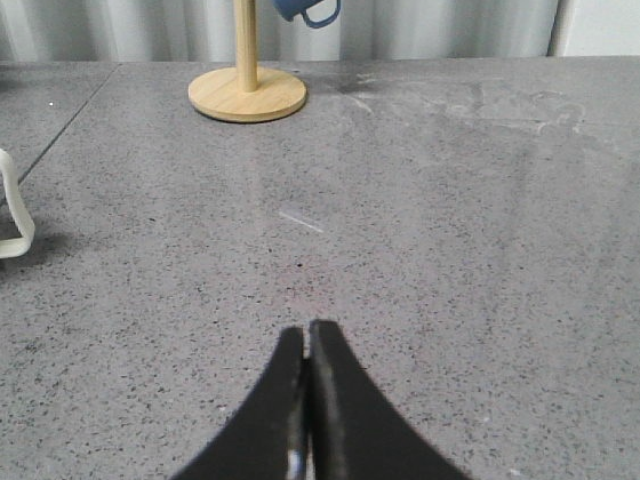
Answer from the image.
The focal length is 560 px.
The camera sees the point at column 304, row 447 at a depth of 0.079 m.
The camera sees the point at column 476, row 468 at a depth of 0.265 m.
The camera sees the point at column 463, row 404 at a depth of 0.292 m.
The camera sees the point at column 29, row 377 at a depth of 0.302 m.
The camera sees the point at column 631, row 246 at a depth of 0.402 m.
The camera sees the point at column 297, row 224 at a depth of 0.419 m.
